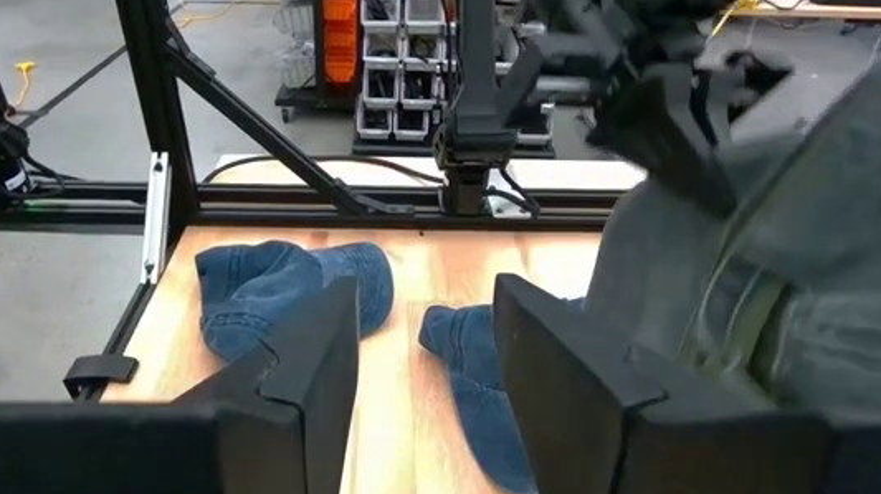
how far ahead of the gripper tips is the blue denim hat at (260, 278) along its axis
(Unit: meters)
I'd say 0.374 meters.
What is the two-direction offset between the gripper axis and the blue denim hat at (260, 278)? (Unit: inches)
It's 4.7 inches to the left and 7.8 inches down in the gripper's frame.
